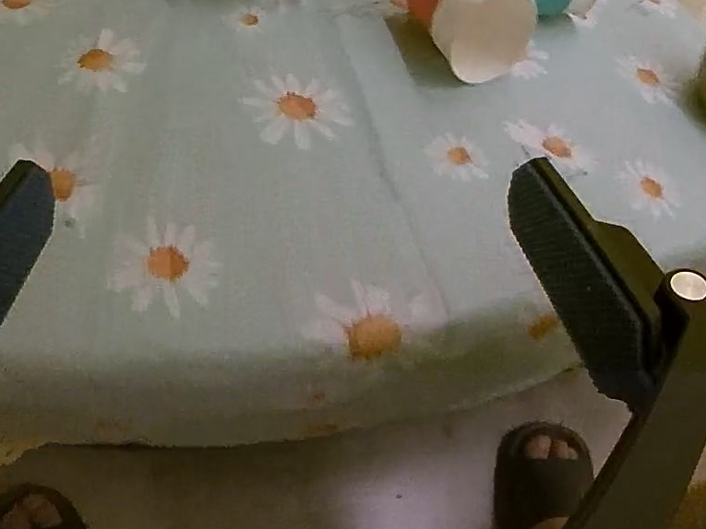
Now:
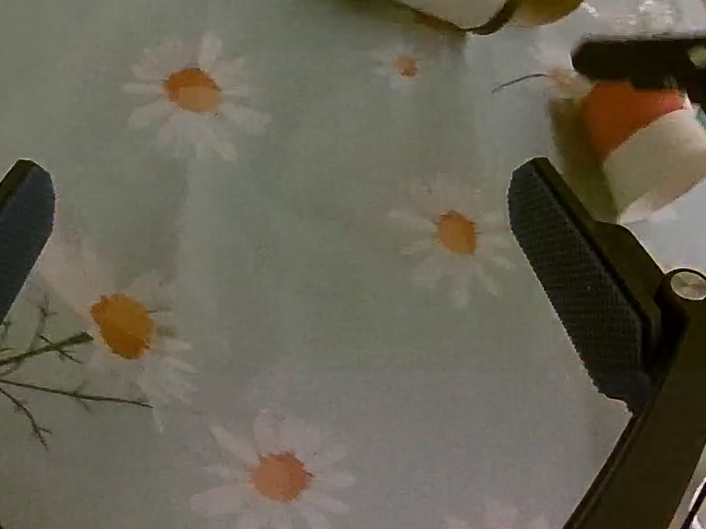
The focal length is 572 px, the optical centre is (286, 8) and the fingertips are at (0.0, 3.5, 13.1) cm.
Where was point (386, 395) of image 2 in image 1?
[243, 207]
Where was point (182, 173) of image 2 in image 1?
[91, 101]
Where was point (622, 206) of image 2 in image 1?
[460, 68]
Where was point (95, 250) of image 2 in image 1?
[42, 148]
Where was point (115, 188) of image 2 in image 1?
[53, 115]
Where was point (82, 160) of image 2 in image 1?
[33, 106]
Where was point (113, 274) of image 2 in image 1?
[53, 158]
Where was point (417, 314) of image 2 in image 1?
[267, 156]
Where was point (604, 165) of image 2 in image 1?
[434, 42]
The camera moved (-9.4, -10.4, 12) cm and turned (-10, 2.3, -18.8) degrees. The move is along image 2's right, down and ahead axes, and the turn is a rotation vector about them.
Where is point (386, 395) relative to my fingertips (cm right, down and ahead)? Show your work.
Match in image 1: (243, 207)
Lens distortion: too large to triangulate
Depth: about 17.4 cm
Right of the camera: about 3.7 cm
Down from the camera: about 14.4 cm
From the fingertips = (right, down, depth) - fingertips = (3.7, 14.4, 17.4) - (0.0, 3.5, 13.1) = (3.7, 10.9, 4.3) cm
Between the fingers? no
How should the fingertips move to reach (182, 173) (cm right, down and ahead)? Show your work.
Match in image 1: (91, 101)
Lens distortion: small
With the camera's turn undone = (91, 101) rotated by (10, -2.3, 18.8) degrees = (62, -69)
Shift in y = -69 - 173 = -242 px
Pixels from centre = -69 - 8 = -77 px
Depth = (focal length * move down - pixels from centre * move ahead) / shift = (572 * (-10.4) - (-77) * 12) / (-242) = (-5948.8 - (-924)) / (-242) = -5024.8 / (-242) = 20.8 cm
Right of the camera: about -3.9 cm
Down from the camera: about 6.3 cm
From the fingertips = (right, down, depth) - fingertips = (-3.9, 6.3, 20.8) - (0.0, 3.5, 13.1) = (-3.9, 2.8, 7.7) cm
Between the fingers? no
